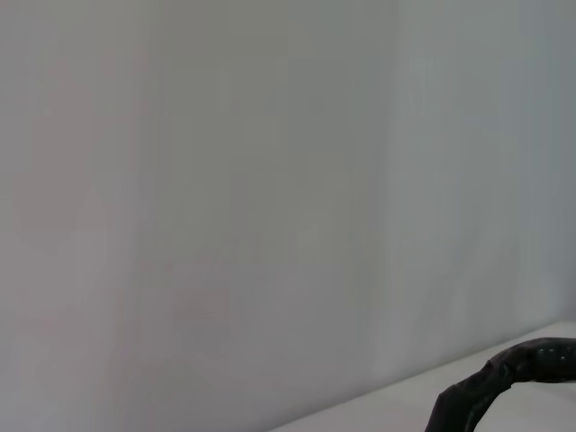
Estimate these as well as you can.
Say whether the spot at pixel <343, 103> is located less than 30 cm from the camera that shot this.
no
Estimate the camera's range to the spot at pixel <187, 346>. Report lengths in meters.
around 0.436 m
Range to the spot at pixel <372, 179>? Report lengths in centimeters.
around 53.5 cm
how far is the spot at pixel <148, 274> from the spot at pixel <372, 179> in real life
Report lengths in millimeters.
around 241 mm
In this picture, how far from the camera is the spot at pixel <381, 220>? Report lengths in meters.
around 0.555 m
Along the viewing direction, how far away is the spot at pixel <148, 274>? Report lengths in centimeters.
around 40.2 cm
